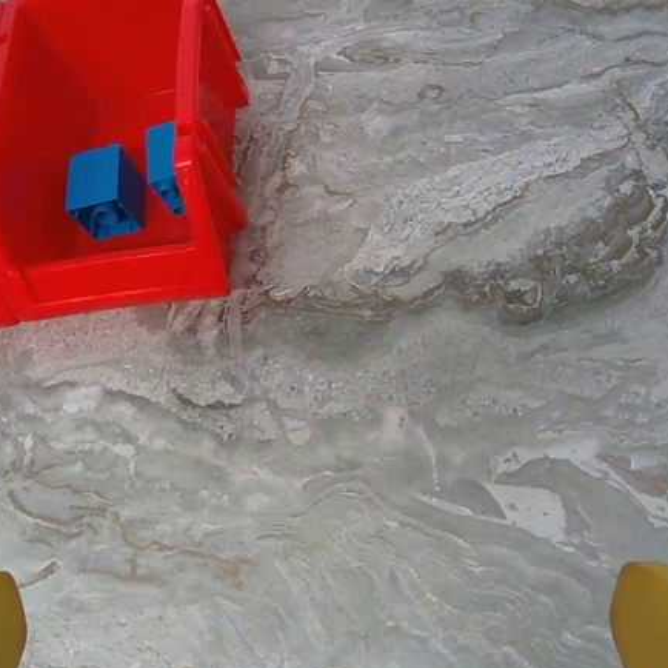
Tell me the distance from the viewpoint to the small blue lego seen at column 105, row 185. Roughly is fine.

13 in

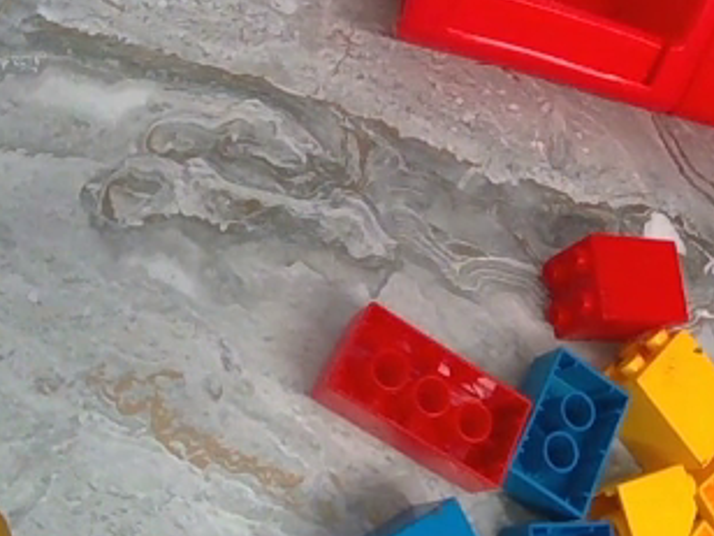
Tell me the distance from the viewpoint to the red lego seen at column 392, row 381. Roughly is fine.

11 in

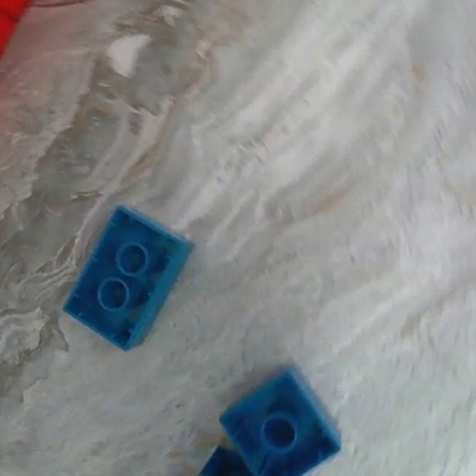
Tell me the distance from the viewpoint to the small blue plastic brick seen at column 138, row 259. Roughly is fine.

9 in

